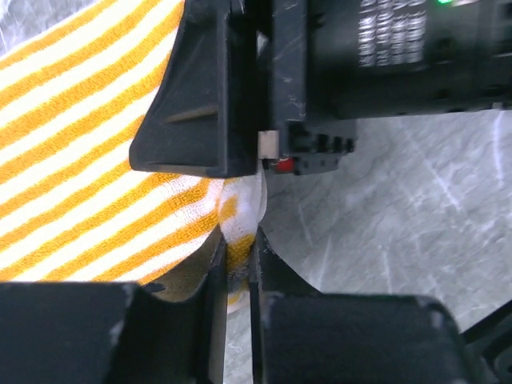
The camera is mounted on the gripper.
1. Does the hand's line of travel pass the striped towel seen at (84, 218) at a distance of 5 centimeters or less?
No
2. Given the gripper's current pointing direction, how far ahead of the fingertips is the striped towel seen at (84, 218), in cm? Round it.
Approximately 2 centimeters
